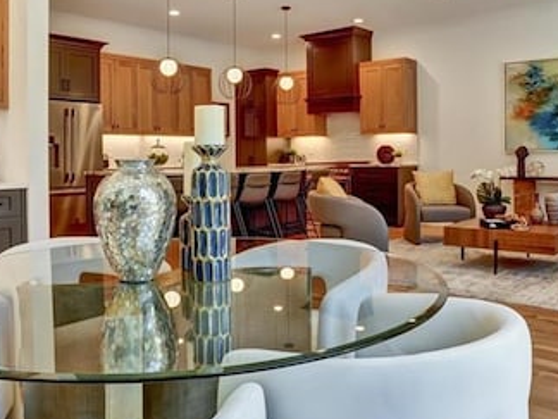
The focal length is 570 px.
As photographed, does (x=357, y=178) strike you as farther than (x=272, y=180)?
Yes

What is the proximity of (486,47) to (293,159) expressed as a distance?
3511 millimetres

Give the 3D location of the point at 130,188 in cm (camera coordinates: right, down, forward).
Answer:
(-43, -6, 164)

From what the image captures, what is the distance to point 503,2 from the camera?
7088 mm

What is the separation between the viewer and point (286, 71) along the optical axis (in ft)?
32.4

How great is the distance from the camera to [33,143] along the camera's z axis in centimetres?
340

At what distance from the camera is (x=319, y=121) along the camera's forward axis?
9.15 meters

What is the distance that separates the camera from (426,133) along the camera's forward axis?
27.3 feet

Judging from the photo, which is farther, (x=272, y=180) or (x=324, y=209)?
(x=272, y=180)

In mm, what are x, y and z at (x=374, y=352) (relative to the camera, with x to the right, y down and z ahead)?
(310, 461, 1897)

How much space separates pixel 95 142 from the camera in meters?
6.58

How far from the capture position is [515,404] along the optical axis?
4.00 feet

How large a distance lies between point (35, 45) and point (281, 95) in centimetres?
632

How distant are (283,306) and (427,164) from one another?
23.4ft

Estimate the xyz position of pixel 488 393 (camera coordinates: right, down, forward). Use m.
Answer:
(0.41, 0.36, 1.16)

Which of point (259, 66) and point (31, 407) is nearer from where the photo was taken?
point (31, 407)

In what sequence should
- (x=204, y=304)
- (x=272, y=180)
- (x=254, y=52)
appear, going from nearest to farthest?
(x=204, y=304)
(x=272, y=180)
(x=254, y=52)

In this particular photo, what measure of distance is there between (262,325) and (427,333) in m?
0.51

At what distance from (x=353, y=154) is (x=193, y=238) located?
7.39 metres

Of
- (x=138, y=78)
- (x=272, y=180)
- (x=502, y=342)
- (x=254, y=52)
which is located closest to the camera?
(x=502, y=342)

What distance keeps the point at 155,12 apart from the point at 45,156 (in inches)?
174

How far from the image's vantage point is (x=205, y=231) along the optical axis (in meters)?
1.73

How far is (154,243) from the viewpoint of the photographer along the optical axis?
1699 mm
